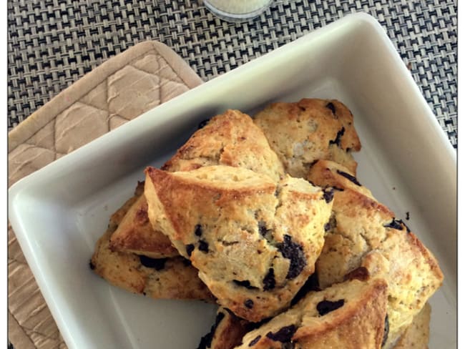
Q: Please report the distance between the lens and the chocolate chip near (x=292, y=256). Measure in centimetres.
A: 40.5 cm.
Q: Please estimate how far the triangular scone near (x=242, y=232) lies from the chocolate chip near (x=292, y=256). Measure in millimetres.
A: 27 mm.
